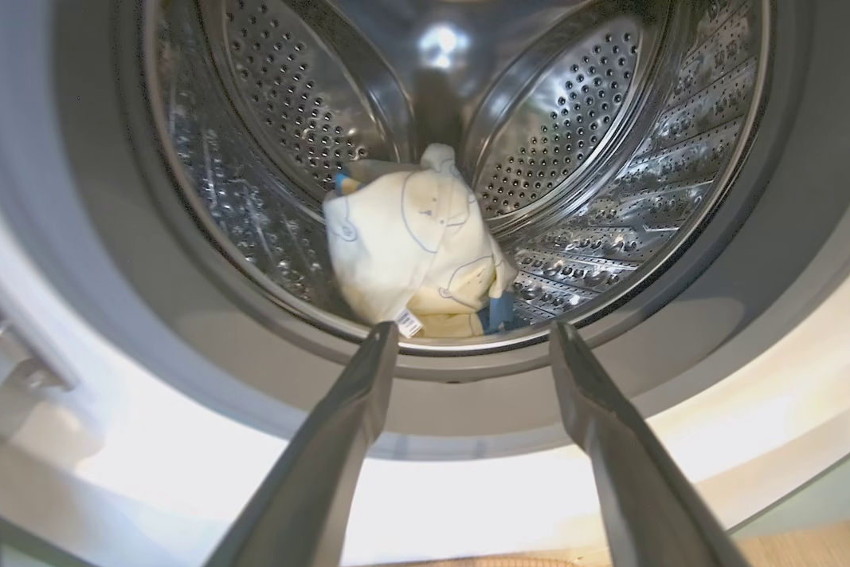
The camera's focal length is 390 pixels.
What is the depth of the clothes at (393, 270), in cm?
31.4
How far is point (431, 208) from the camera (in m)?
0.295
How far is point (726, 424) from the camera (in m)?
0.254
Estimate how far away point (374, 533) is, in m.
0.301
